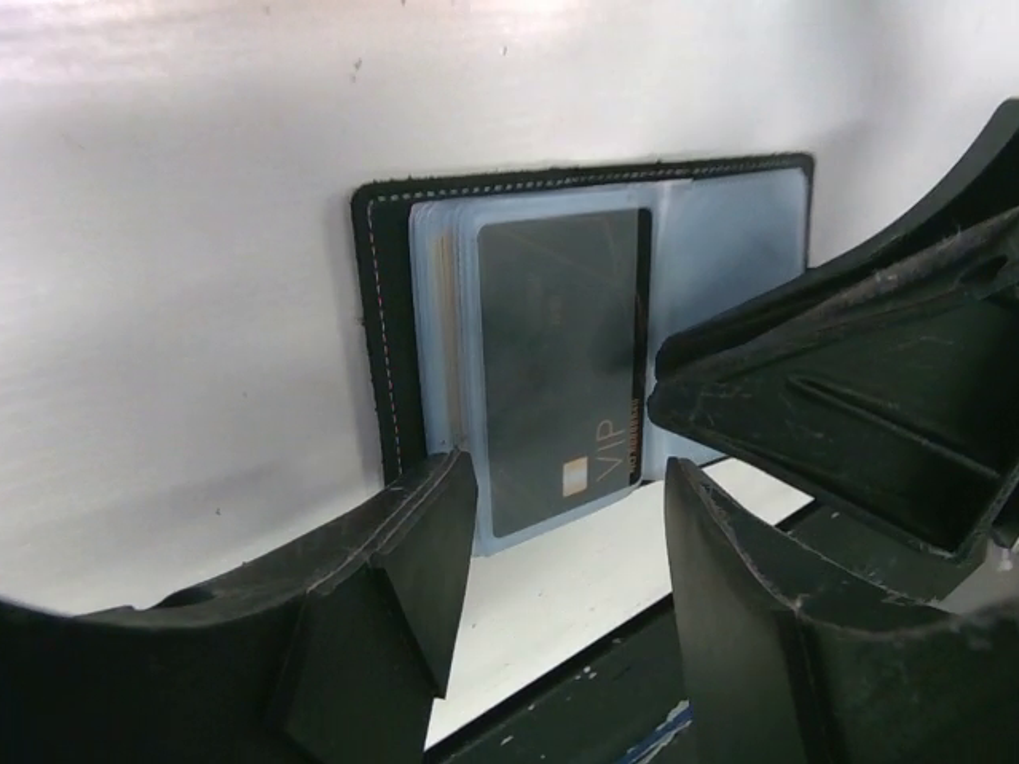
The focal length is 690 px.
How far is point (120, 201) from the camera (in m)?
0.127
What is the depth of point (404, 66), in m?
0.149
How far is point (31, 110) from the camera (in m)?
0.116
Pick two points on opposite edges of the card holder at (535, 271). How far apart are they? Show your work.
Actual size ~ 9.7 cm
Edges: (580, 169), (605, 503)
Apparent size = sqrt((605 - 580)**2 + (503 - 169)**2) = 335 px
